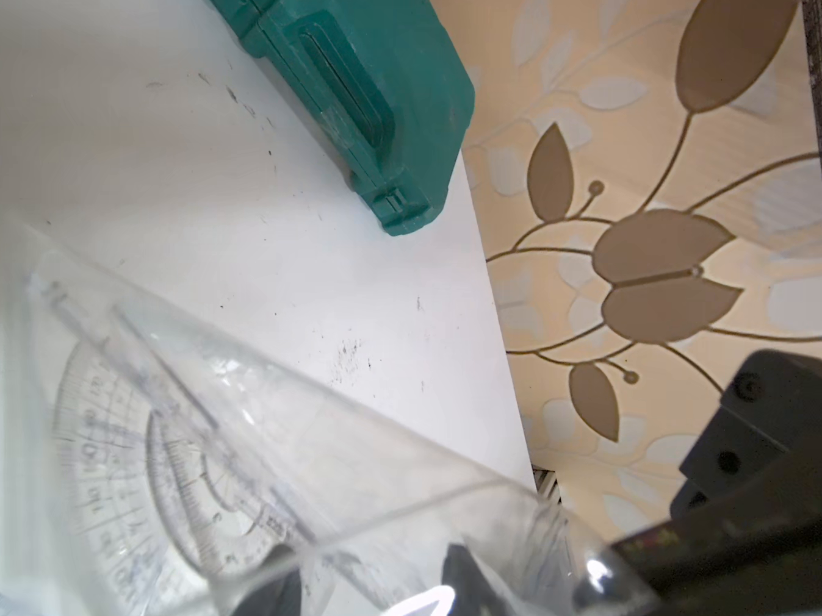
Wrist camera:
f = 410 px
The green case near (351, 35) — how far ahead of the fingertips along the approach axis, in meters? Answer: Approximately 0.281 m.
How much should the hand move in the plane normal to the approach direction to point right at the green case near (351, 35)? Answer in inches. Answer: The sideways and vertical offset from the gripper's axis to the green case near (351, 35) is 0.6 in to the left and 5.3 in up.
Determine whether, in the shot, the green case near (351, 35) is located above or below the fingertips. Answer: In the shot, the green case near (351, 35) is above the fingertips.
